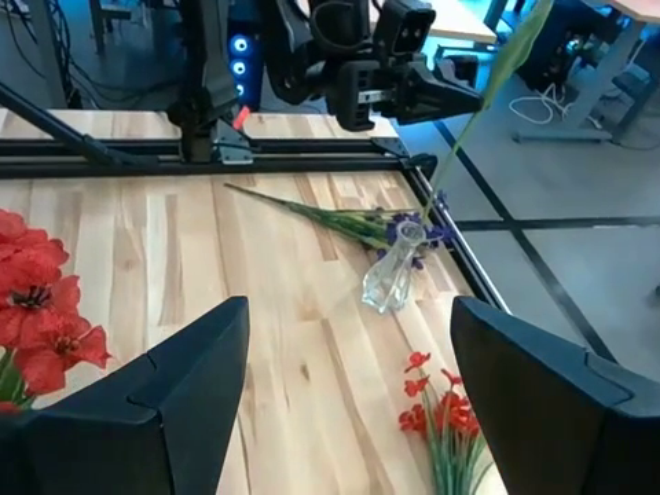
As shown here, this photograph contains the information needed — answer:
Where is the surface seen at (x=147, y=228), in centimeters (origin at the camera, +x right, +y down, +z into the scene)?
(-25.6, -2.6, 62.3)

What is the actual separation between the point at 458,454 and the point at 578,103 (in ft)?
9.691

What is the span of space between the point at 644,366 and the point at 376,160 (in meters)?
1.613

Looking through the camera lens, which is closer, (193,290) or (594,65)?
(193,290)

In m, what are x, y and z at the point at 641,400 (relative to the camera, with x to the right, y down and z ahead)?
(0.043, 0.021, 0.063)

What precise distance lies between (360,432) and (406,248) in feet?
0.706

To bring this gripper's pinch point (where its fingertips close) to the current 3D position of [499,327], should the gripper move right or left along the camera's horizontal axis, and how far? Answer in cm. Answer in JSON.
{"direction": "right", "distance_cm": 2.6}

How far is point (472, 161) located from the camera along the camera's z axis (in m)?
2.571

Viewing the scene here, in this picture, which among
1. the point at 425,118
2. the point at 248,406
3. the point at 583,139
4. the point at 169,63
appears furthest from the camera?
the point at 583,139

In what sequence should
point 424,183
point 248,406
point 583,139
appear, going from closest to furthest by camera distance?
point 248,406 < point 424,183 < point 583,139

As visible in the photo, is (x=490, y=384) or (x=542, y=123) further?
(x=542, y=123)

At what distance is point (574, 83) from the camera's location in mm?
3330

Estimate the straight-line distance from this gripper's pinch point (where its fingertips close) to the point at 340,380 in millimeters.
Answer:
440

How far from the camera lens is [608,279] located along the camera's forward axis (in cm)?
209.1

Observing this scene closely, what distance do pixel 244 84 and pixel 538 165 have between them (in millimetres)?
1764

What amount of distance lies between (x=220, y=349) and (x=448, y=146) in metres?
2.729

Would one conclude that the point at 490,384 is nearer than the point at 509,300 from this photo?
Yes

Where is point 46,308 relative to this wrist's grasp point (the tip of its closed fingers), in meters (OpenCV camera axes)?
(-0.112, 0.005, 0.051)

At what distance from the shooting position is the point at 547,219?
2329 mm

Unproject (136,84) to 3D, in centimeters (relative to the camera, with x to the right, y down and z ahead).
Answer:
(-99.4, -83.9, 226.2)

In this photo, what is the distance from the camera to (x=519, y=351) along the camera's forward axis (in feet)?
0.269

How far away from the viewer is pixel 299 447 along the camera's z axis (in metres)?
0.465

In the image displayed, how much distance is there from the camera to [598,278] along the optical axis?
6.833 feet

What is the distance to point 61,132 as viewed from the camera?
0.602 metres

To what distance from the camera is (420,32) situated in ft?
1.426

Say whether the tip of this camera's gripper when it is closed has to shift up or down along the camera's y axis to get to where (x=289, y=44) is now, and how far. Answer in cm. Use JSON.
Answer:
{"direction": "up", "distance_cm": 24.7}

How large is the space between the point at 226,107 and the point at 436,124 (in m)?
2.362
